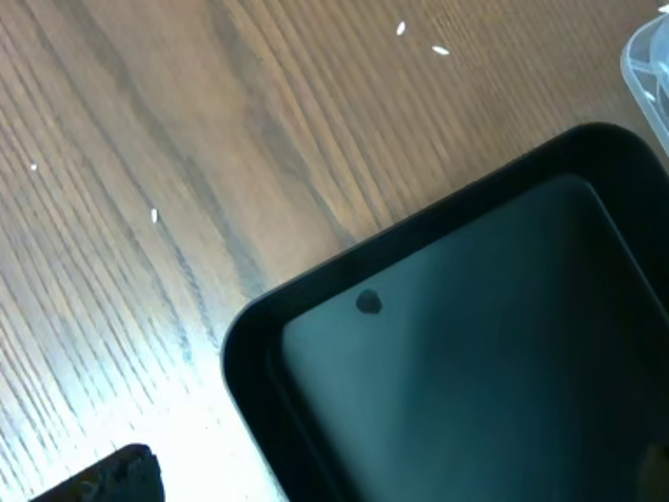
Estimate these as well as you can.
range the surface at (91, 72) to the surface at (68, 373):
13.7 cm.
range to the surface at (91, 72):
27.6 cm.
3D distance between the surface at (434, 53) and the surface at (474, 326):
13.1 cm.
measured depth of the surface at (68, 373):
25.8 cm.
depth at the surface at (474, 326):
24.8 cm.
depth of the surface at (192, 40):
27.6 cm.
